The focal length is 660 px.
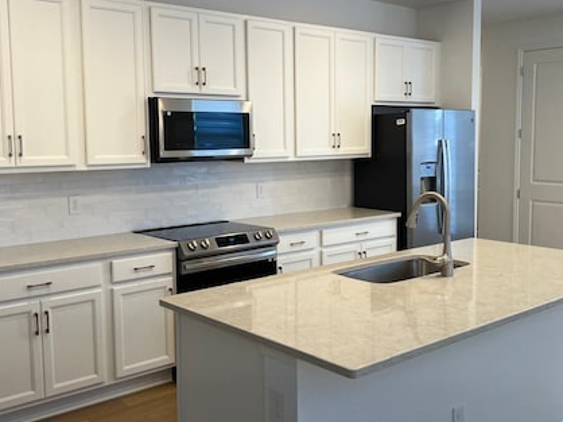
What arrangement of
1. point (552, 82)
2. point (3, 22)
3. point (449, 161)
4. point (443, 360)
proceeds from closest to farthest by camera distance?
point (443, 360)
point (3, 22)
point (449, 161)
point (552, 82)

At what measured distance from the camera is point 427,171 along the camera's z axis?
4930 millimetres

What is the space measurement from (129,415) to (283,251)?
4.49 ft

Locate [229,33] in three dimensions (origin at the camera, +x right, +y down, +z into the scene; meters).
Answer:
(-0.33, -1.14, 4.20)

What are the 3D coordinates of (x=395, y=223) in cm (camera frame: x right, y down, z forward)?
(87, 9, 498)

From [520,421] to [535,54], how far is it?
14.2 feet

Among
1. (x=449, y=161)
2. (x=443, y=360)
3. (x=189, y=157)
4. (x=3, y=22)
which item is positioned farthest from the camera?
(x=449, y=161)

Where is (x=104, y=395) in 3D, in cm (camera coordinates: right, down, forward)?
(-98, 103, 374)

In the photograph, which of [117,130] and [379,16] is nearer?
[117,130]

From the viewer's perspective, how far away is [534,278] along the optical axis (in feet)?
8.97

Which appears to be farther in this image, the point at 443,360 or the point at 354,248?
the point at 354,248

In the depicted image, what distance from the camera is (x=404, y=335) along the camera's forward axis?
6.57ft

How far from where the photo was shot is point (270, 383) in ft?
6.85

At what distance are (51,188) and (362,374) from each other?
2.72 metres

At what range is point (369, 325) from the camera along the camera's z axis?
211 centimetres

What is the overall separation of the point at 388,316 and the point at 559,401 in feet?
4.67

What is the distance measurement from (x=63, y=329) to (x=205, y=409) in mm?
1353

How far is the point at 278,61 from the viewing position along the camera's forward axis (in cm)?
448

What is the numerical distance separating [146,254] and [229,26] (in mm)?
1562

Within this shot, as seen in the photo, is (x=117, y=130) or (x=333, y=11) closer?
(x=117, y=130)

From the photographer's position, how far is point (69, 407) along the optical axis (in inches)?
142

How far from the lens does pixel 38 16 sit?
345 centimetres

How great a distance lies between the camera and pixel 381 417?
7.50 feet
